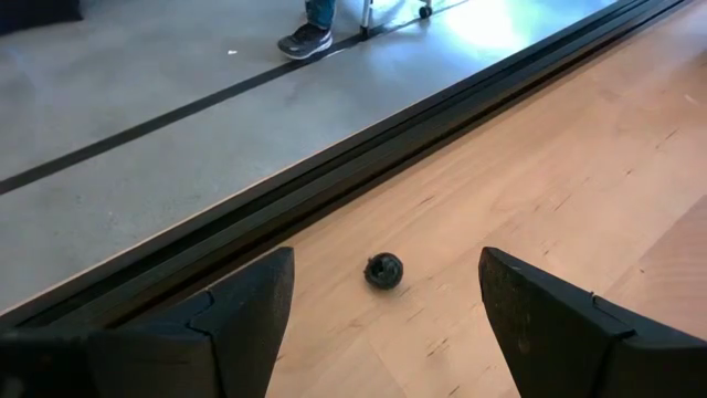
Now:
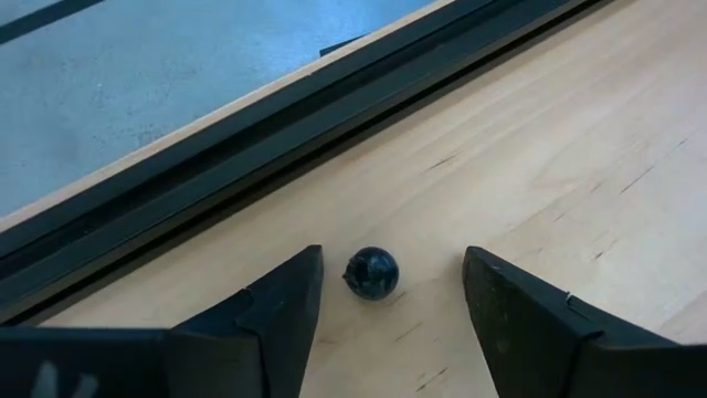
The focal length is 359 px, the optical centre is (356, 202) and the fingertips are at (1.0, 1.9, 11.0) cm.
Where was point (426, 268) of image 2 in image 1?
[423, 271]
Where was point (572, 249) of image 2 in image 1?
[527, 249]
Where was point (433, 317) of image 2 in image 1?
[433, 303]
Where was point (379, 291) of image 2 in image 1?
[391, 281]
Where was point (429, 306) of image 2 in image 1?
[429, 296]
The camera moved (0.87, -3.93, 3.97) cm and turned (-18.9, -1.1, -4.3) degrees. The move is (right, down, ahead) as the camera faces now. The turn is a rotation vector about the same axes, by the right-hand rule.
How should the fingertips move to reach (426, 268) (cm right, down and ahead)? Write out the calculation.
In image 1: (423, 271)
Lens distortion: small
With the camera's turn undone = (423, 271) rotated by (18.9, 1.1, 4.3) degrees = (429, 157)
Shift in y = 157 - 268 = -111 px
Pixels from centre = 157 - 202 = -45 px
Depth = (focal length * move down - pixels from centre * move ahead) / shift = (359 * (-3.93) - (-45) * 3.97) / (-111) = (-1410.87 - (-178.65)) / (-111) = -1232.22 / (-111) = 11.1 cm
Right of the camera = (x - centre x) * depth / focal length = (426 - 356) * 11.1 / 359 = 2.2 cm
Down from the camera = (y - centre y) * depth / focal length = (268 - 202) * 11.1 / 359 = 2.0 cm
Offset = (right, down, depth) - fingertips = (2.2, 2.0, 11.1) - (1.0, 1.9, 11.0) = (1.2, 0.1, 0.1) cm
Is that point where the fingertips would close? yes
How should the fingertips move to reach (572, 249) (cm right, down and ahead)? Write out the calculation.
In image 1: (527, 249)
Lens distortion: small
With the camera's turn undone = (527, 249) rotated by (18.9, 1.1, 4.3) degrees = (537, 143)
Shift in y = 143 - 249 = -106 px
Pixels from centre = 143 - 202 = -59 px
Depth = (focal length * move down - pixels from centre * move ahead) / shift = (359 * (-3.93) - (-59) * 3.97) / (-106) = (-1410.87 - (-234.23)) / (-106) = -1176.64 / (-106) = 11.1 cm
Right of the camera = (x - centre x) * depth / focal length = (572 - 356) * 11.1 / 359 = 6.7 cm
Down from the camera = (y - centre y) * depth / focal length = (249 - 202) * 11.1 / 359 = 1.5 cm
Offset = (right, down, depth) - fingertips = (6.7, 1.5, 11.1) - (1.0, 1.9, 11.0) = (5.7, -0.4, 0.1) cm
Is that point where the fingertips would close? no
